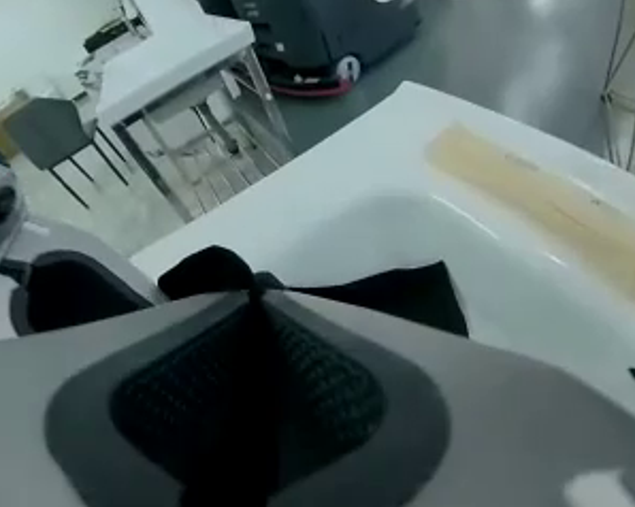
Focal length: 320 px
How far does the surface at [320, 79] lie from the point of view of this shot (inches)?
46.8 inches

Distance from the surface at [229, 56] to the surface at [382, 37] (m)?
0.806 meters

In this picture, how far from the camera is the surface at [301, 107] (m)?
1.274 meters

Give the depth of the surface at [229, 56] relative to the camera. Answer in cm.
73.0 centimeters

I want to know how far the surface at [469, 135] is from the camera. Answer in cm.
29.1 centimeters

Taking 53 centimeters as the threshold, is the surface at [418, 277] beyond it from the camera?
No

